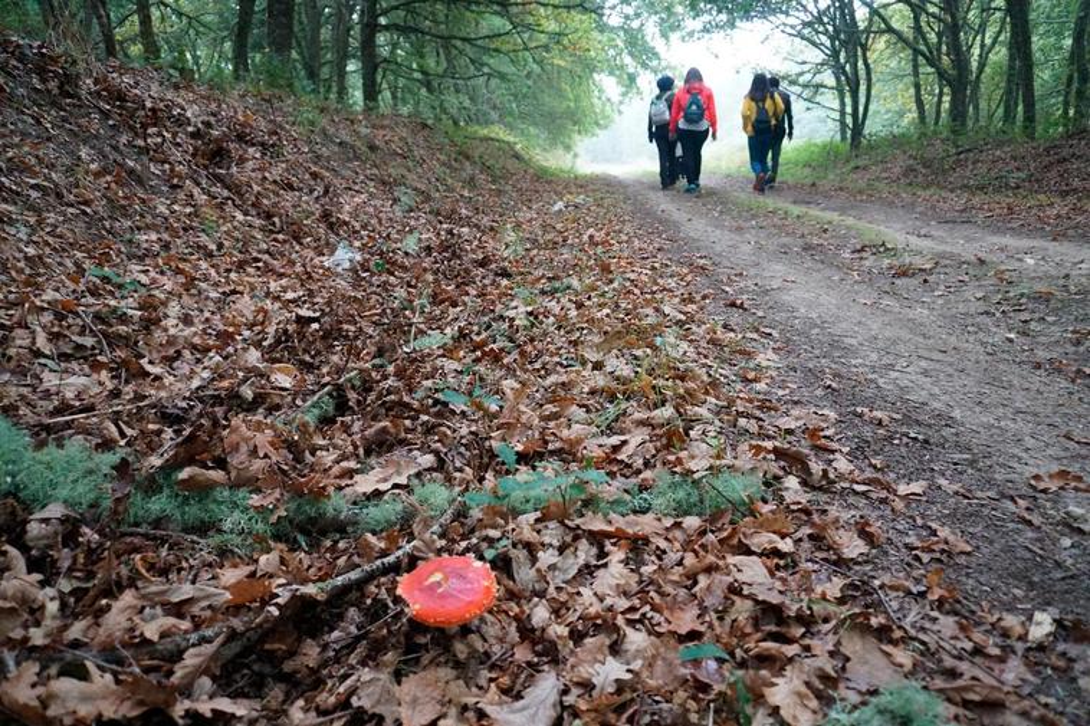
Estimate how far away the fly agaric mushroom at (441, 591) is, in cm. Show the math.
Opposite edges: (396, 591), (497, 591)
Physical size: about 35.5 cm
Size in the image = 497 - 396 = 101 px
Focal length: about 610 px
Depth = focal length * physical size / size in the image = 610 * 35.5 / 101 = 214.4 cm
